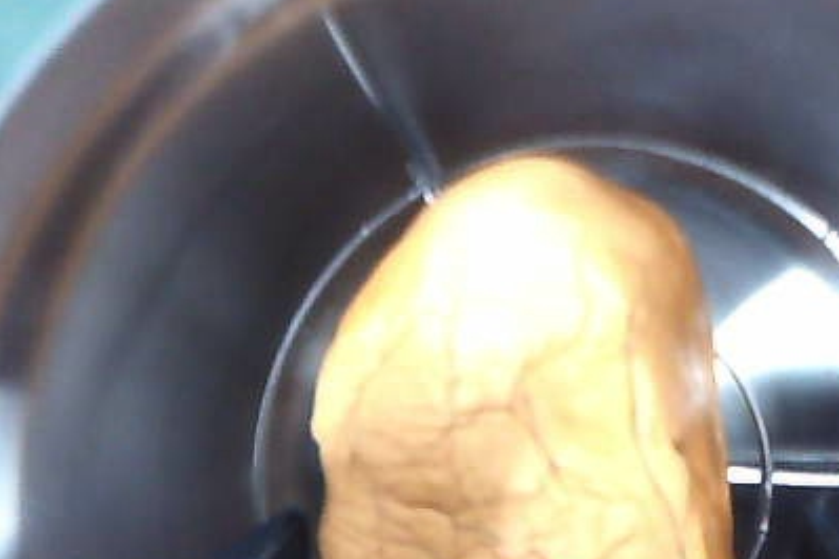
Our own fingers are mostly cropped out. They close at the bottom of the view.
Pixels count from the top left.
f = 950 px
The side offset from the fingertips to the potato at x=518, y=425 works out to 5 millimeters to the left.
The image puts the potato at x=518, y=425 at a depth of 103 millimeters.
